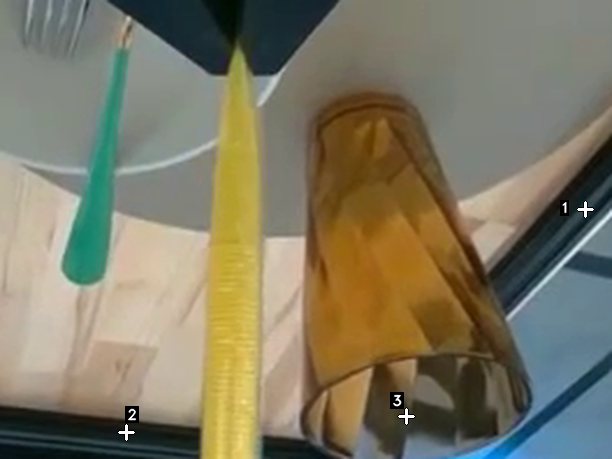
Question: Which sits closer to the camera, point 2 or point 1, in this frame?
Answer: Point 1.

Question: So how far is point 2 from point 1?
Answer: 15.4 in.

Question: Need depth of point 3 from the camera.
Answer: 13.1 in.

